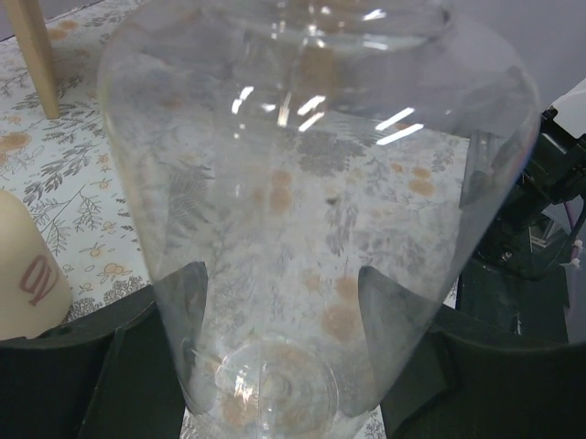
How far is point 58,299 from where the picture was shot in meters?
0.271

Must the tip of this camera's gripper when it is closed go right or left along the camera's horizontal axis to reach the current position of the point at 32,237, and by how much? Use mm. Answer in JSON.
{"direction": "left", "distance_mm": 160}

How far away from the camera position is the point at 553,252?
453 mm

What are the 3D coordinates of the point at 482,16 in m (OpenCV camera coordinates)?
(0.320, -0.338, 0.578)

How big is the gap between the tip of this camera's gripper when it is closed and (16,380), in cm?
10.7

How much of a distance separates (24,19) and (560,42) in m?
0.735

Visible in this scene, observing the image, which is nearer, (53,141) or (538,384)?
(538,384)

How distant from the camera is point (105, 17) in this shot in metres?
0.615

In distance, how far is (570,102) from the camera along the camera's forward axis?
0.356m

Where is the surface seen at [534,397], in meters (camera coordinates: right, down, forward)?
(0.033, 0.023, 0.047)

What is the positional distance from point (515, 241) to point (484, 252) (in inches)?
2.17

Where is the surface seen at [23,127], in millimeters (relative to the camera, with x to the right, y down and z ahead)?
(-311, -113, 420)

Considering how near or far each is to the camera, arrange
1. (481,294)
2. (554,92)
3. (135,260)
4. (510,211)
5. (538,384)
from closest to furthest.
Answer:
(538,384)
(135,260)
(481,294)
(510,211)
(554,92)

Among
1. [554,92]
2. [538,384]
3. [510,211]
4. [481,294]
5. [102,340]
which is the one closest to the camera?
[538,384]

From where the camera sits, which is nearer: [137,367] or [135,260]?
[137,367]

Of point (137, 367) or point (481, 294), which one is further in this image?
point (481, 294)

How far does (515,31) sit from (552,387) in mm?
716

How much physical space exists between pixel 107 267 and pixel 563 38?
728 millimetres

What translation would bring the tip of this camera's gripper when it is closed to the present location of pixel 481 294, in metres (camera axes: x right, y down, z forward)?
(0.219, 0.061, 0.248)

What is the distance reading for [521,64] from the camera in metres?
0.589

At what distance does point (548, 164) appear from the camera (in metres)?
0.380

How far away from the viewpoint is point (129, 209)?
377 millimetres

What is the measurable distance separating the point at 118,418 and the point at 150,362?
1.6 centimetres

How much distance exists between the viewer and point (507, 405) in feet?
0.173

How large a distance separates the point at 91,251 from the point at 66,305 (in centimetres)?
6.4

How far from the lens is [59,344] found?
0.061 m

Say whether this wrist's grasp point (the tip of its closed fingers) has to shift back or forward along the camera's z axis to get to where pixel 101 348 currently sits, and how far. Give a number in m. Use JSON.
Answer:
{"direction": "back", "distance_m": 0.084}
